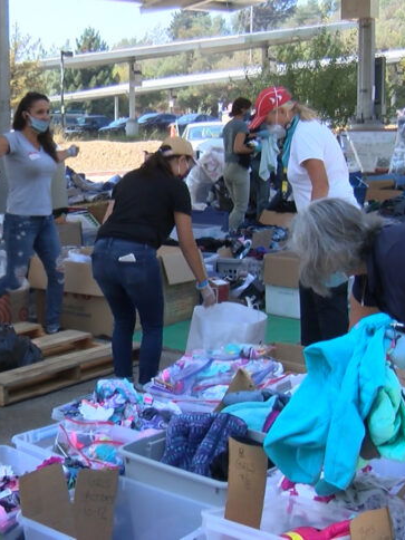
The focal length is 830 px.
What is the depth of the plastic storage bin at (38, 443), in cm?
374.8
